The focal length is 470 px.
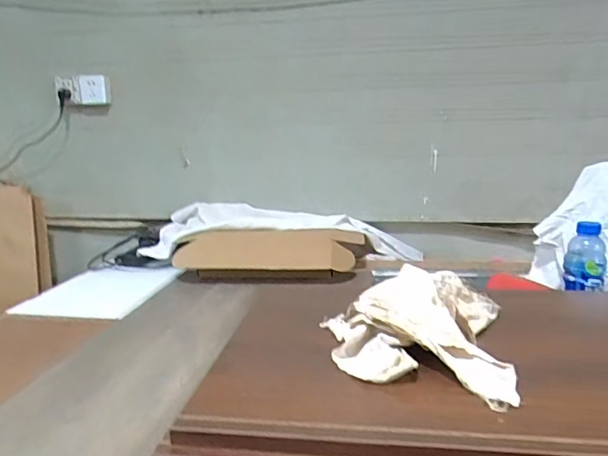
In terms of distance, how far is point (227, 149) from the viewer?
1.759 metres

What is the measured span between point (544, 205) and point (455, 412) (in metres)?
1.120

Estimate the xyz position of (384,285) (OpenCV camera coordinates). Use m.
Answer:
(0.095, 0.068, 0.550)

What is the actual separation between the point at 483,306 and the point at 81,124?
1.548m

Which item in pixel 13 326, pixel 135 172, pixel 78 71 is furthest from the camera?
pixel 135 172

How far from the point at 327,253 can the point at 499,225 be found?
21.84 inches

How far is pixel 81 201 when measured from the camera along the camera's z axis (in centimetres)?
173.5

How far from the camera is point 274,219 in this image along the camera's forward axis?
4.636 feet

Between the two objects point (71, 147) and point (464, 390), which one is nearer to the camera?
point (464, 390)

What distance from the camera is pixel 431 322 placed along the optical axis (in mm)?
491

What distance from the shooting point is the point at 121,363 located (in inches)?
32.12

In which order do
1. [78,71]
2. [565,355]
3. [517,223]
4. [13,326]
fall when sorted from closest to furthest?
[565,355], [13,326], [517,223], [78,71]

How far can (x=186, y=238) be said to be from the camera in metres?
1.311

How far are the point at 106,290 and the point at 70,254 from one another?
461mm

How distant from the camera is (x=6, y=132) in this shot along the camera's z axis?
5.243 ft

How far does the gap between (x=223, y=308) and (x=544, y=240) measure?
0.729 metres

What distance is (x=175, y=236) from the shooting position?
55.36 inches

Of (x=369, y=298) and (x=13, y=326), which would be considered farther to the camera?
(x=13, y=326)

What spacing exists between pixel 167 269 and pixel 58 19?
893 millimetres

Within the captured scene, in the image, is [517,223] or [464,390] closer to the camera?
[464,390]

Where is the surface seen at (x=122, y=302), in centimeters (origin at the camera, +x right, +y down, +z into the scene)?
(-53.2, 21.8, 136.2)

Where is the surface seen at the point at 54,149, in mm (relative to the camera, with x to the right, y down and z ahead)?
(-885, -279, 1650)

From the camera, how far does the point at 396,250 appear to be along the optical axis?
1.410 metres
